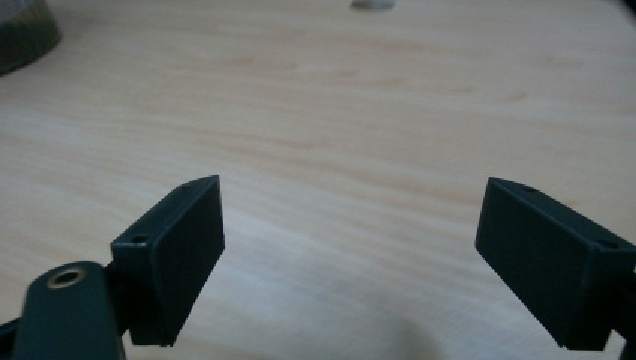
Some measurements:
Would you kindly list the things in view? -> Two gripper jaws, wood-grained surface, greenish rounded object, small greyish object
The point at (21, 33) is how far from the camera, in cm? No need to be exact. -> 29 centimeters.
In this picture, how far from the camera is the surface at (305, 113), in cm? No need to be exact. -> 22 centimeters.
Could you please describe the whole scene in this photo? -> Two dark gripper jaws stand open above a pale, wood-grained surface, and the space between them is empty. A rounded, dark greenish object is partly visible in the top-left corner, and a small greyish round object is cut off at the top edge.
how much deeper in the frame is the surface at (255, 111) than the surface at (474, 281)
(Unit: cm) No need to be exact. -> 9 centimeters.
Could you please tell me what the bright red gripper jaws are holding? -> The gripper jaws are dark, nearly black, rather than bright red, and they aren't holding anything.
